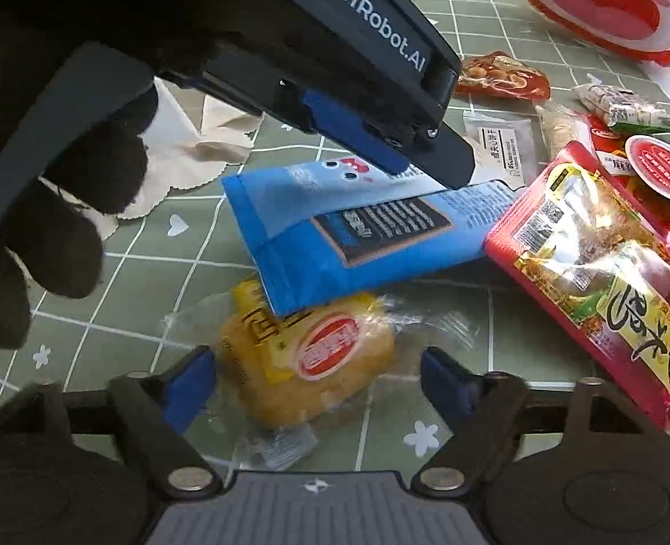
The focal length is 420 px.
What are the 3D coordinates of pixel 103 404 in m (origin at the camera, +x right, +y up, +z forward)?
(-0.049, -0.029, 0.079)

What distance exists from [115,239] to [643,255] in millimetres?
289

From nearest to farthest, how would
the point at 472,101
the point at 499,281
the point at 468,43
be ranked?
the point at 499,281 < the point at 472,101 < the point at 468,43

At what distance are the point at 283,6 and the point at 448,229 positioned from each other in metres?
0.128

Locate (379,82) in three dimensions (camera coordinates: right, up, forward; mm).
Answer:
(9, 36, 76)

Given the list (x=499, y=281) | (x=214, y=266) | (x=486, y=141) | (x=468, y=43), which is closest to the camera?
(x=499, y=281)

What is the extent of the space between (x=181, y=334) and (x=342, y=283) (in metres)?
0.092

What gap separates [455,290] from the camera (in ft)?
0.638

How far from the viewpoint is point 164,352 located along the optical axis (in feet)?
0.620

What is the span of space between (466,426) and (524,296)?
13.3 cm

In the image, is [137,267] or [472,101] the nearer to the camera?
[137,267]

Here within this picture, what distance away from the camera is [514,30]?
353 millimetres

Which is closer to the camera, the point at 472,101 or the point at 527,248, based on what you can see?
the point at 527,248

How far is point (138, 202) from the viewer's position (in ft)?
0.813

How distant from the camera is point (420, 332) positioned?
0.605 feet

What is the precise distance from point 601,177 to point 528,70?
14.0 cm

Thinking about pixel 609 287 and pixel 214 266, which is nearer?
pixel 609 287

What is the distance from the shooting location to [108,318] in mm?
203

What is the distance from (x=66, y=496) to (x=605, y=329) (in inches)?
7.33

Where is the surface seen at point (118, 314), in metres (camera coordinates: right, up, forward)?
(-0.114, -0.023, 0.204)

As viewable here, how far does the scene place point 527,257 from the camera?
166 mm

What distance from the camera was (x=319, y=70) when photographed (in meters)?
0.075

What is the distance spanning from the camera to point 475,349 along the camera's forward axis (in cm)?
17.7
